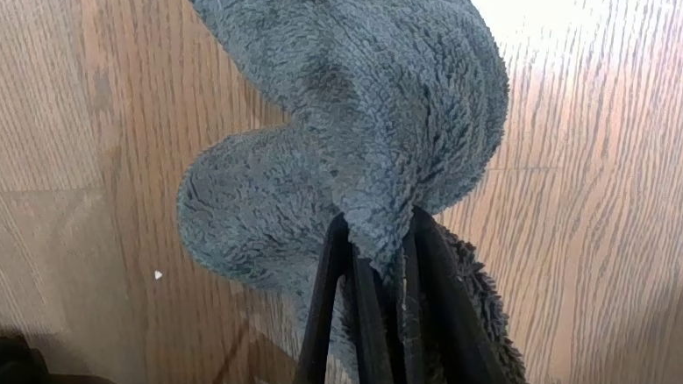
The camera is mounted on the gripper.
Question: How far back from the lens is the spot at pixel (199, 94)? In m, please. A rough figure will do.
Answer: 0.45 m.

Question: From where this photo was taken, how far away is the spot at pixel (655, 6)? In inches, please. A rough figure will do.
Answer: 17 in.

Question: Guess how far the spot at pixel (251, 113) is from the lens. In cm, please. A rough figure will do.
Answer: 46 cm.

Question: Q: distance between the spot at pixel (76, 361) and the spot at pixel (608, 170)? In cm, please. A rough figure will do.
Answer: 52 cm.

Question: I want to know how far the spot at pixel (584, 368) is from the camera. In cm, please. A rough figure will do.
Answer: 54 cm.

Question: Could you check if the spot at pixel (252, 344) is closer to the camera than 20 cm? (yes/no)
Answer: No.

